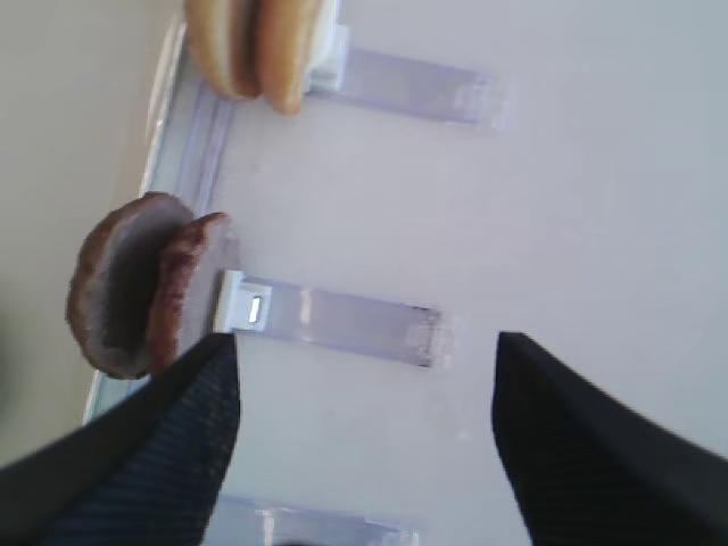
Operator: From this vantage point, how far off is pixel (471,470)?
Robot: 33.2 cm
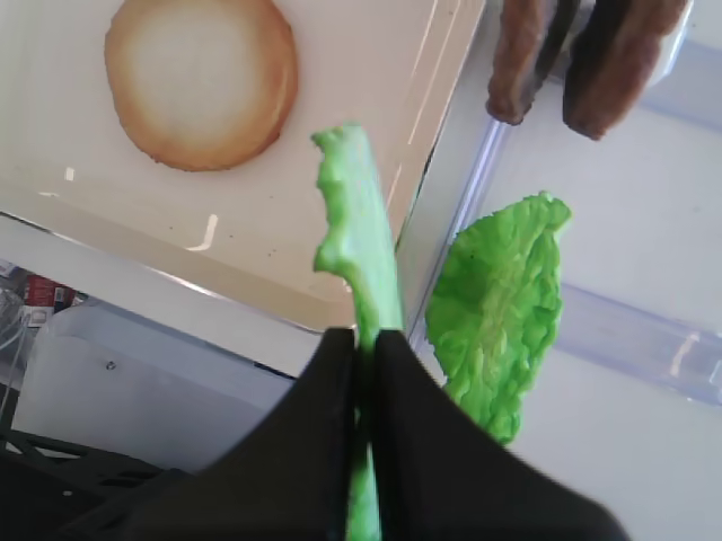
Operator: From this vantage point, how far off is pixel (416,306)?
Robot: 29.3 cm
